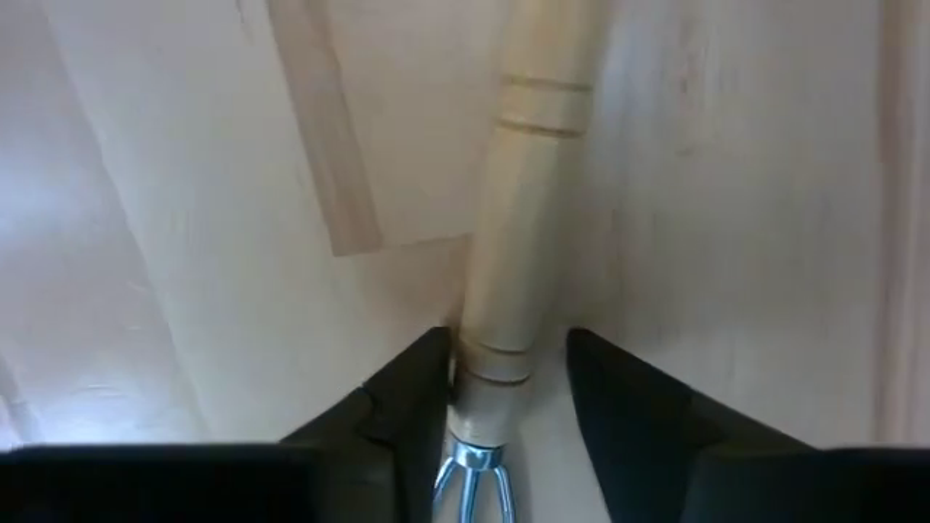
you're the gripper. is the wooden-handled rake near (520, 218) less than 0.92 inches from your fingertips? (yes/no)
No
